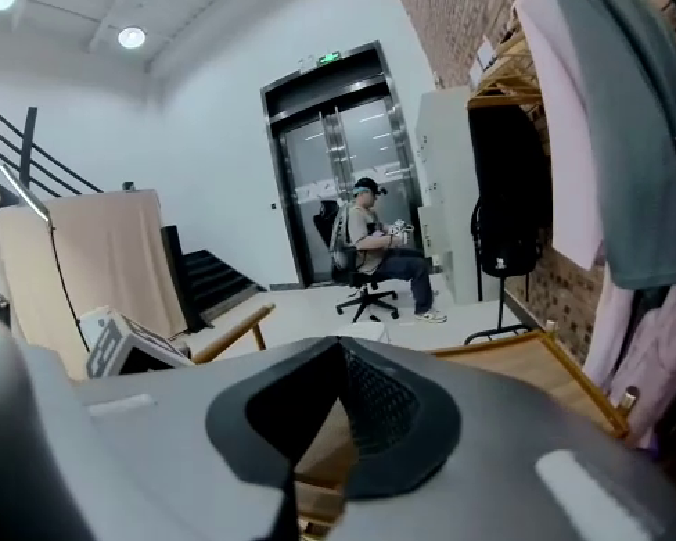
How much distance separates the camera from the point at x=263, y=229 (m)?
3.13 meters
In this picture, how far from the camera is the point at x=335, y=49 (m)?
1.94 meters
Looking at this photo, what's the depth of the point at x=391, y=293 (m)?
2.22 meters
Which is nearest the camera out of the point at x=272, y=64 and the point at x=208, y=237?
the point at x=272, y=64
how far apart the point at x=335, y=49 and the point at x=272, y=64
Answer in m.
1.03 meters
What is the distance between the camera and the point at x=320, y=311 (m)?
2.41 meters
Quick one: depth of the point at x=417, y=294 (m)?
1.66 meters
